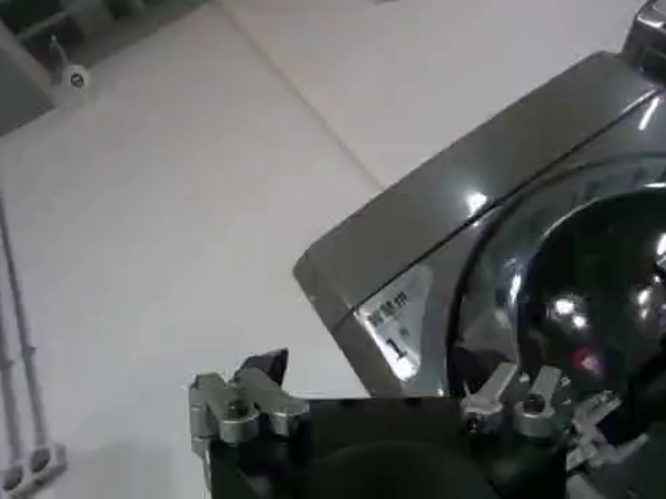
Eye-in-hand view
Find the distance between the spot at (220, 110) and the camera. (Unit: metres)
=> 2.078 m
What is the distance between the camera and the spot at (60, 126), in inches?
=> 91.6 in
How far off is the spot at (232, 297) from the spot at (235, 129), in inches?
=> 32.0 in
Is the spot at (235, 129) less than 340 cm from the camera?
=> yes
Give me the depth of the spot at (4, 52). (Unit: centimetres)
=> 217.8 cm
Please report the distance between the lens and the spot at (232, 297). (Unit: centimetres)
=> 156.7 cm
